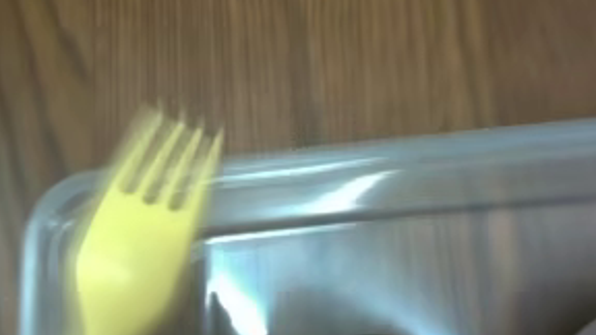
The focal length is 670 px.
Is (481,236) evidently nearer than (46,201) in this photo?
No

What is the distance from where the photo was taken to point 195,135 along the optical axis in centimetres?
27.2

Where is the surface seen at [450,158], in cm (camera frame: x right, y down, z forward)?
(3.9, -0.3, 19.0)

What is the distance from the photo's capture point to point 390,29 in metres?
0.295

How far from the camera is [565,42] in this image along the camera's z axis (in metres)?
0.307

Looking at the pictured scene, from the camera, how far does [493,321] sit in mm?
280

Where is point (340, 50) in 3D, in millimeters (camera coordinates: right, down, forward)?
(16, -49, 289)

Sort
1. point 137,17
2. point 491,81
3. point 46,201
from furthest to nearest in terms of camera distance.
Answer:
point 491,81, point 137,17, point 46,201

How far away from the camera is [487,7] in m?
0.304

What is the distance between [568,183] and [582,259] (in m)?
0.030

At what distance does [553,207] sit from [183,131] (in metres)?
0.149

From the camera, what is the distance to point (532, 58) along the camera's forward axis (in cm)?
30.3

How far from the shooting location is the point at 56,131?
0.857 feet

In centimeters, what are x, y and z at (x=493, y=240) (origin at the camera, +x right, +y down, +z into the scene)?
(7.4, 2.8, 28.5)

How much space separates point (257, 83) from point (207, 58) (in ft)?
0.076

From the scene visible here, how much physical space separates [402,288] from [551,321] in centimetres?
5.7

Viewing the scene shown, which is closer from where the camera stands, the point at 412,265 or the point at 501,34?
the point at 412,265

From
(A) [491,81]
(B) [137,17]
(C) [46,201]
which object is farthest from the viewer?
(A) [491,81]

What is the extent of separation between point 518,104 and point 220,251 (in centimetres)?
13.6

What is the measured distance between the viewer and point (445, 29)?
0.299 m

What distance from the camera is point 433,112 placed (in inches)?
11.45

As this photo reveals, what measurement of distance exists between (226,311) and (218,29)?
115mm
